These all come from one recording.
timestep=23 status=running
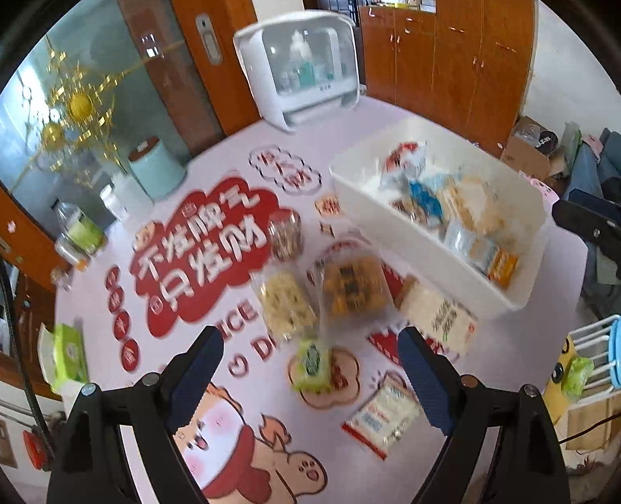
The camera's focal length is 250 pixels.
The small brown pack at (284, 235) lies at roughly 34.8 cm from the camera.
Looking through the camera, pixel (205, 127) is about 57.6 cm away.
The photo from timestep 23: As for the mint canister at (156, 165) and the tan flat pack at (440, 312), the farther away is the mint canister.
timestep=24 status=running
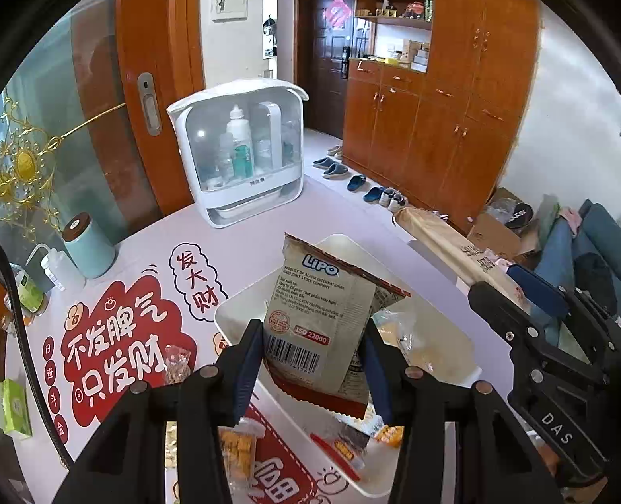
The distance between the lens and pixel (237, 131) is 42.9 cm.
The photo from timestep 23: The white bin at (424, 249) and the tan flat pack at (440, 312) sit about 8.3 cm from each other.
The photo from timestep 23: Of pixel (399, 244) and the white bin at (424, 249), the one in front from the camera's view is the white bin at (424, 249).
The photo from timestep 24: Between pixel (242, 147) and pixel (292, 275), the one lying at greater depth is pixel (242, 147).
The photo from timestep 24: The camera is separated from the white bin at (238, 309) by 31.3 cm.
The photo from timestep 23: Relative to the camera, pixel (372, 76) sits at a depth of 173.8 cm.
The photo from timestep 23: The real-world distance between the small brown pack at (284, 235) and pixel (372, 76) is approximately 216.8 cm.
